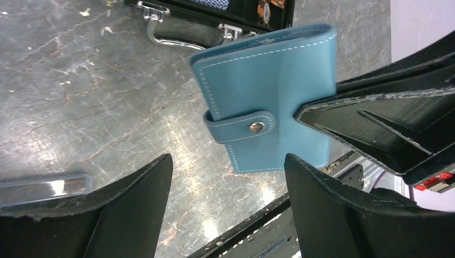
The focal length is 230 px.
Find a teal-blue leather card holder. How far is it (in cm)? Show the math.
Pixel: (263, 73)
Endpoints: (207, 104), (334, 94)
Span in pixels = sqrt((334 - 207)^2 + (104 - 94)^2) = 127 px
True span ≈ 7.5 cm
Depth = focal length * true span / span in pixels = 230 * 7.5 / 127 = 13.6 cm
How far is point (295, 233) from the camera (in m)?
0.47
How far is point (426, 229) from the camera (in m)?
0.04
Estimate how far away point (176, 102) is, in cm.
31.0
